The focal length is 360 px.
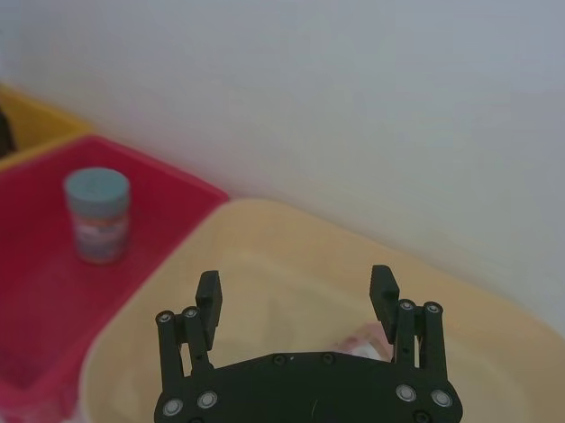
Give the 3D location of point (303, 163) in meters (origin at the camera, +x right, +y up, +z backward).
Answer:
(0.021, 0.048, -0.357)

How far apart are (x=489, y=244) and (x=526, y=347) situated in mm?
103

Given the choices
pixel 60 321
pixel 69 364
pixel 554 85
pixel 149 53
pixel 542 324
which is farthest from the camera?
pixel 149 53

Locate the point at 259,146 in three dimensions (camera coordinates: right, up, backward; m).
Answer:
(-0.024, 0.068, -0.367)

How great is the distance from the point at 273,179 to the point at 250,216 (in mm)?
49

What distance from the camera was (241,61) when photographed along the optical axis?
0.329 meters

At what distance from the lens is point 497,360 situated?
1.139 ft

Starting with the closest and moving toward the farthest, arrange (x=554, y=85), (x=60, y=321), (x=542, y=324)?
(x=554, y=85) < (x=60, y=321) < (x=542, y=324)

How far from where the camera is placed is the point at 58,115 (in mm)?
395

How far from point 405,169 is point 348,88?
8.9 cm

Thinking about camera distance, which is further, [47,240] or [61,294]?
[47,240]

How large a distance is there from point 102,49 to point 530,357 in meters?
0.523

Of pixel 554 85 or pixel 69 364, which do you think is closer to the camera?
pixel 69 364

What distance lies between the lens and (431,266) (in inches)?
13.20

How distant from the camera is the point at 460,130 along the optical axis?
0.941 ft

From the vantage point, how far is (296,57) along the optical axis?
1.016 ft

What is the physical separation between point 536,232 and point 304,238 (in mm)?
204

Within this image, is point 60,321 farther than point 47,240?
No

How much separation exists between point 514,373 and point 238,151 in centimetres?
35.4

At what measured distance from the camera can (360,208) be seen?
355mm

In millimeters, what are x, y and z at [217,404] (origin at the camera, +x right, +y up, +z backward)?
(-19, -55, -100)

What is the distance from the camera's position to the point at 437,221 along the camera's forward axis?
33.1 centimetres

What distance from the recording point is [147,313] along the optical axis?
0.255 meters
